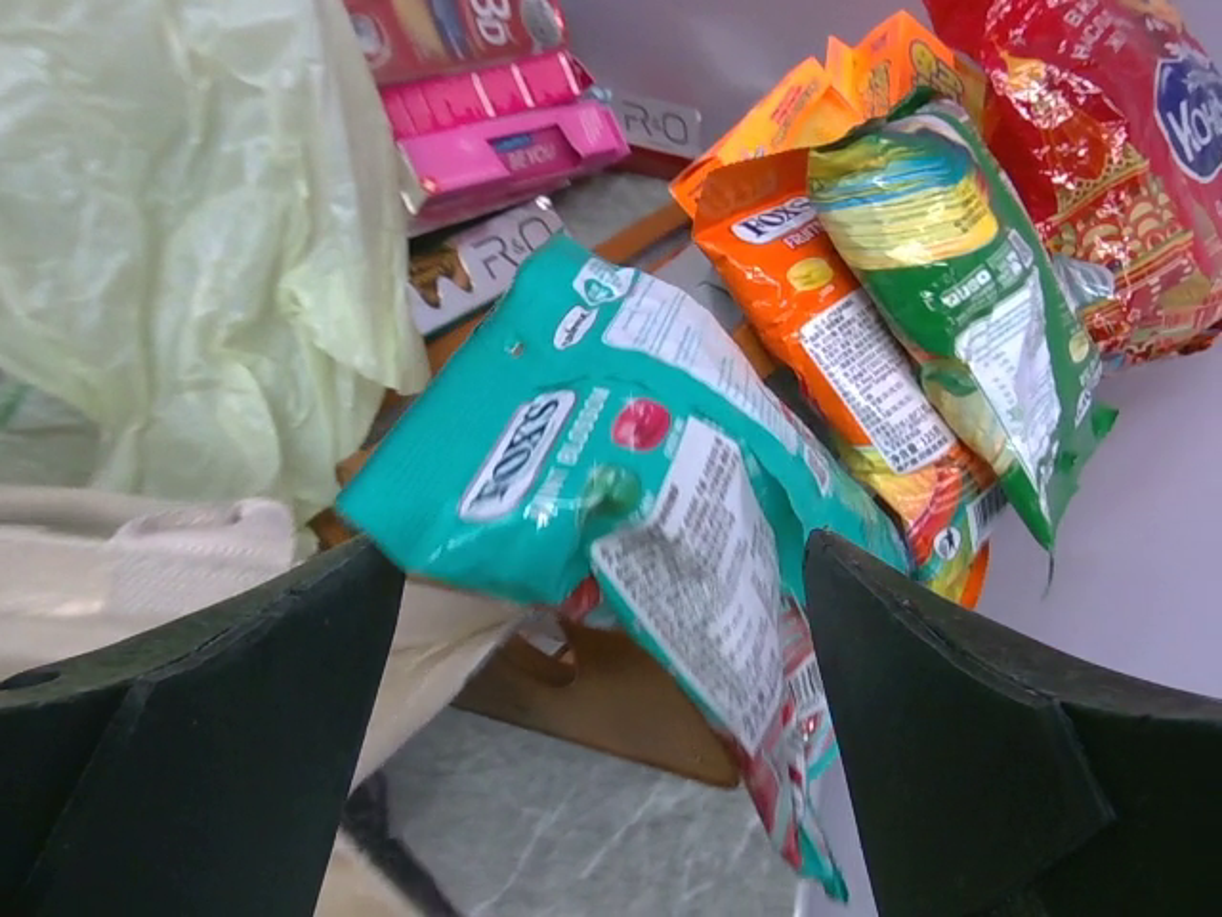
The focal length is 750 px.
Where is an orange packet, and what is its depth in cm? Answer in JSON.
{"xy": [766, 243], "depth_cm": 24.8}
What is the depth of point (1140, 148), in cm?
31.1
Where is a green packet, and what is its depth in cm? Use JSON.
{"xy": [923, 214], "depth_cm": 22.1}
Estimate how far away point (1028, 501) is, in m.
0.232
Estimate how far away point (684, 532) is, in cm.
15.2
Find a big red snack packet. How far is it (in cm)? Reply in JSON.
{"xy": [1104, 94], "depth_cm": 31.0}
